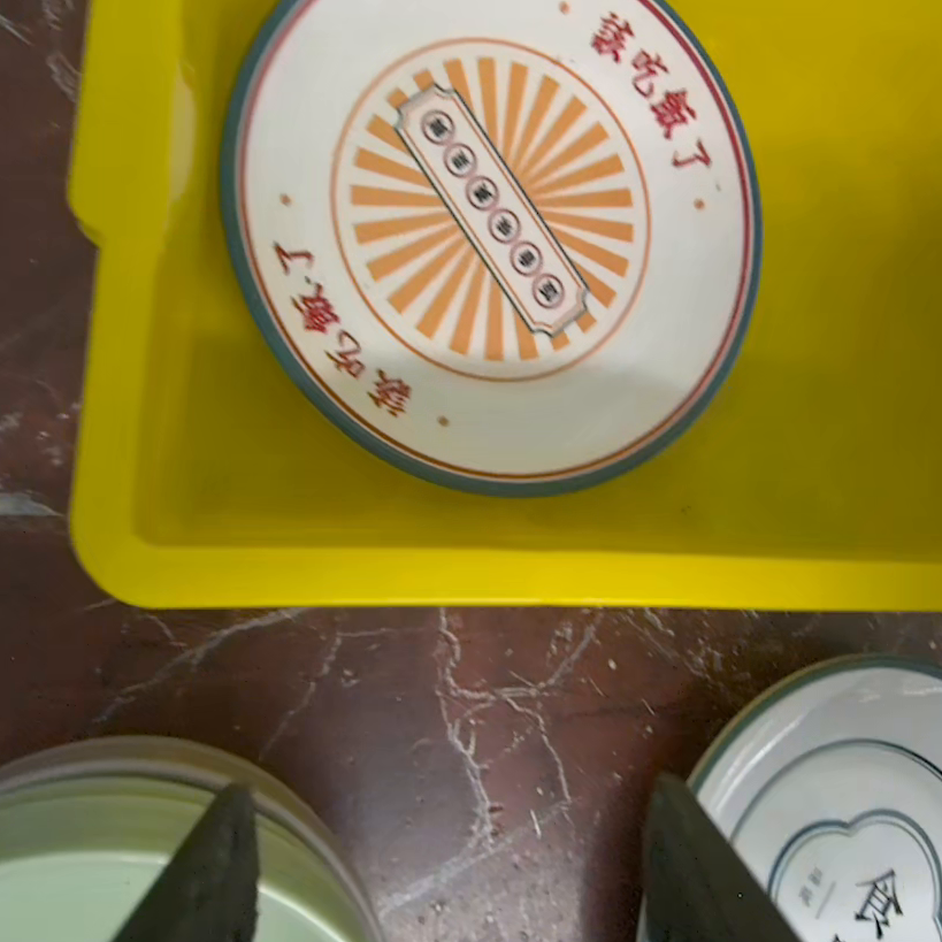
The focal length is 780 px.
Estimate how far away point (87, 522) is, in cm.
16.6
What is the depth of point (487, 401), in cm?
27.5
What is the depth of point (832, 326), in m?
0.331
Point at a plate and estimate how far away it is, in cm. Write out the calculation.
Pixel: (494, 192)
Edge pixels: (224, 205), (757, 205)
Size in the image = 757 - 224 = 533 px
Real size ≈ 19.8 cm
Depth = focal length × real size / size in the image = 780 × 19.8 / 533 = 29.0 cm
